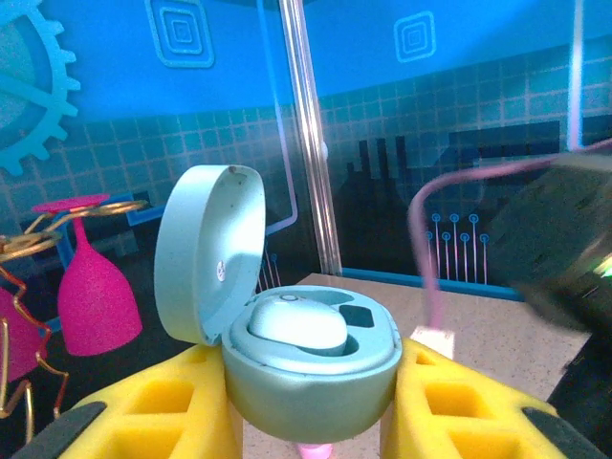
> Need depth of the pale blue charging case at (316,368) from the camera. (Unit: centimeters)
6.5
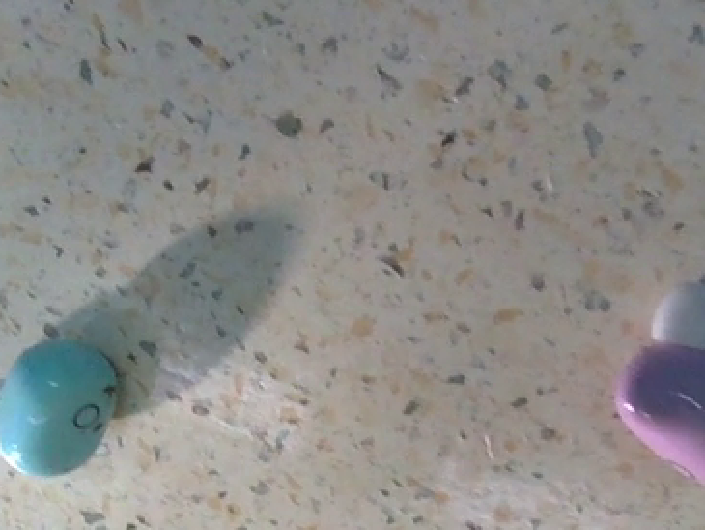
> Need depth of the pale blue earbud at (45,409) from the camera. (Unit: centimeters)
11.3
